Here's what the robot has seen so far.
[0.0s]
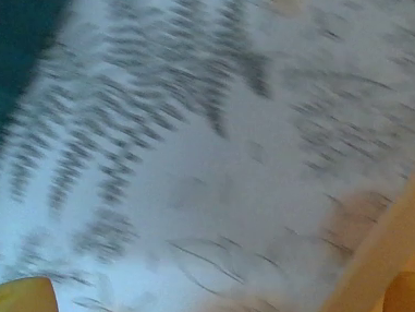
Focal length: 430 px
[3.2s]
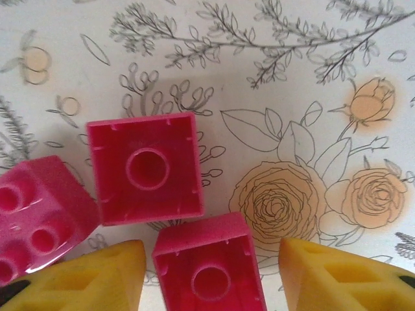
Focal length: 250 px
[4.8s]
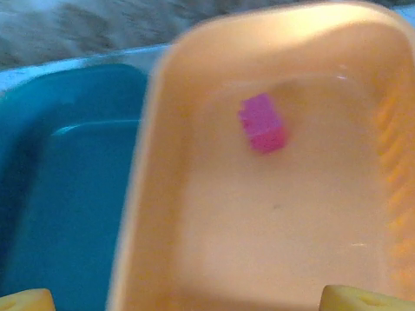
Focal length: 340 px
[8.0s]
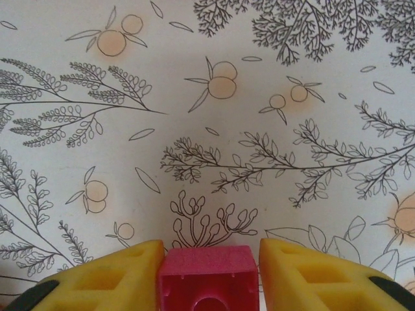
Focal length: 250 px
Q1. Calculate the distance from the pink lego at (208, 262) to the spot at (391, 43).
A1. 10.8 centimeters

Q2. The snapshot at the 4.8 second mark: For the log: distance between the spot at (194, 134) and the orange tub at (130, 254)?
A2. 12.2 centimeters

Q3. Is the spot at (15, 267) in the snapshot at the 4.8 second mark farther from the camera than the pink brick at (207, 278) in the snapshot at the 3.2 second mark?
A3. Yes

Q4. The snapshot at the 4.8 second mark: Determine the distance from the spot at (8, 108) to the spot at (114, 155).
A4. 10.3 centimeters

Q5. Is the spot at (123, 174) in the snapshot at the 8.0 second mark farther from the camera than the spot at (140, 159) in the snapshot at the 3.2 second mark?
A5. Yes

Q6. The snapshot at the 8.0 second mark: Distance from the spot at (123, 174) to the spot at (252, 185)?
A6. 5.2 centimeters

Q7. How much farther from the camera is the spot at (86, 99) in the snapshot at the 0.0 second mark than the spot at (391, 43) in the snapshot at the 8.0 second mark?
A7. 6.0 centimeters

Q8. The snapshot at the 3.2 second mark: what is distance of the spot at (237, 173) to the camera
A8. 10.0 centimeters

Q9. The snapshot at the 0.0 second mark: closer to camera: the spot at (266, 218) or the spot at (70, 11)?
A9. The spot at (266, 218)

